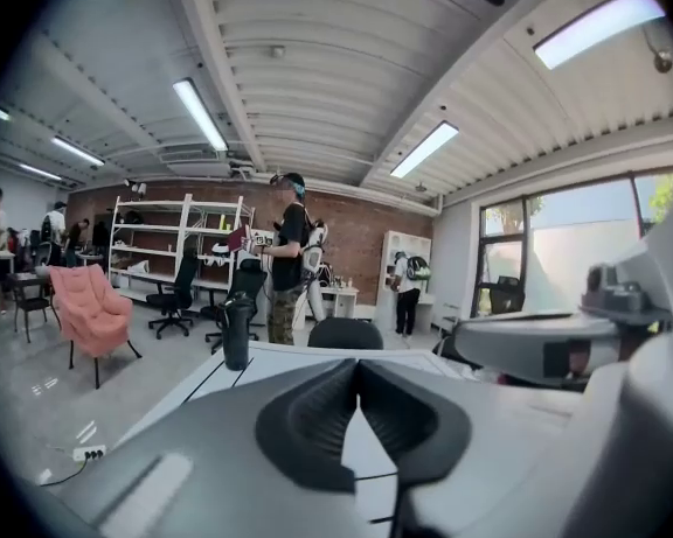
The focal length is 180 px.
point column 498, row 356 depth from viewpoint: 7.8 centimetres
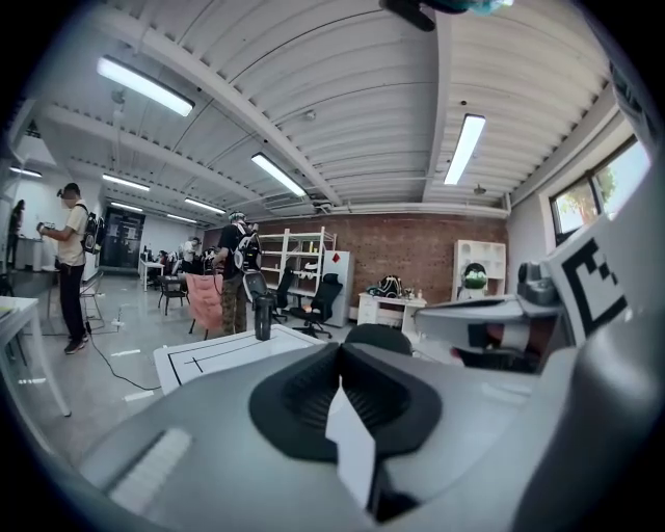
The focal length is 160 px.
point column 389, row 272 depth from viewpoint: 319.5 centimetres
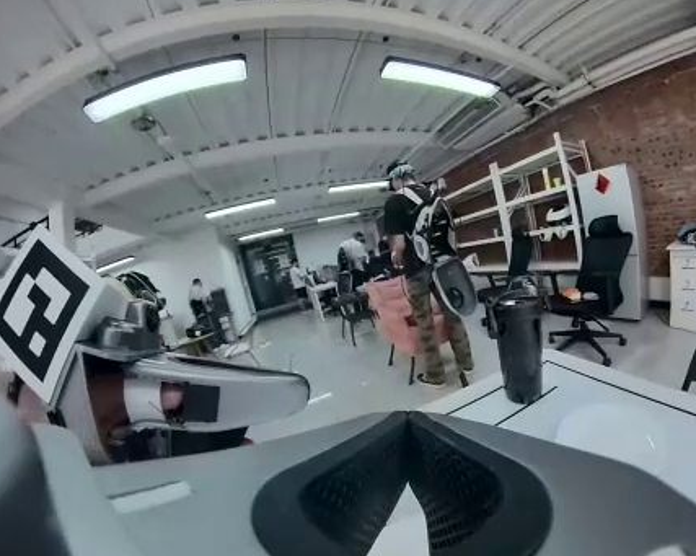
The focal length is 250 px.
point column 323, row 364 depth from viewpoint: 296.8 centimetres
